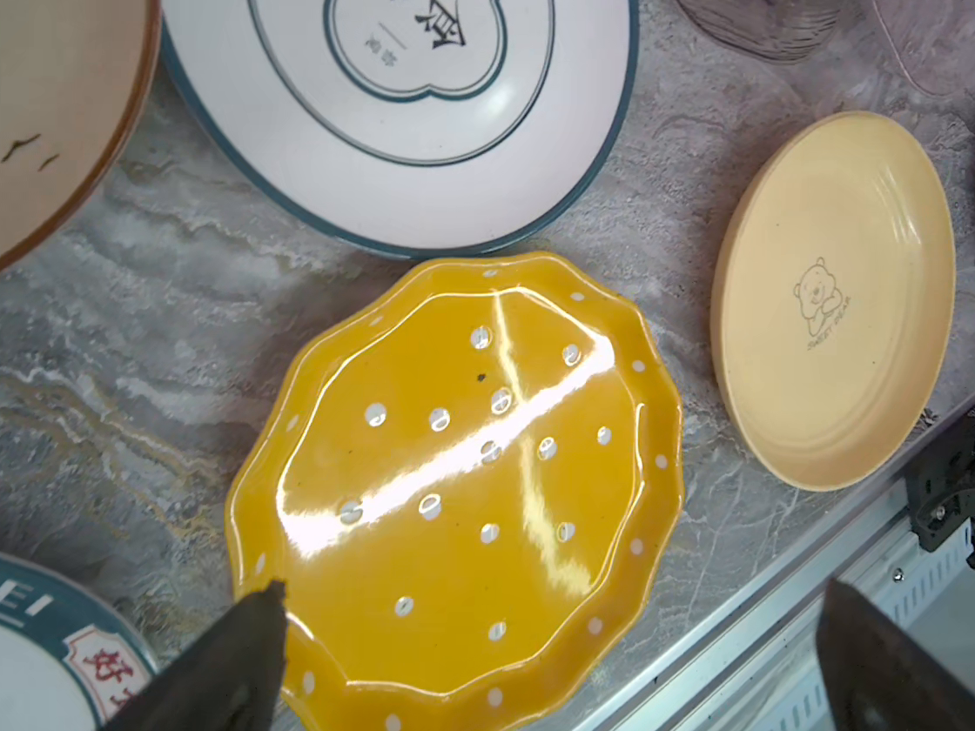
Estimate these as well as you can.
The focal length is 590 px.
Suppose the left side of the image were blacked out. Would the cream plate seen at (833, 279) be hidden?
no
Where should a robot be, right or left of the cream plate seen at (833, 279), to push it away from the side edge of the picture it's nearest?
right
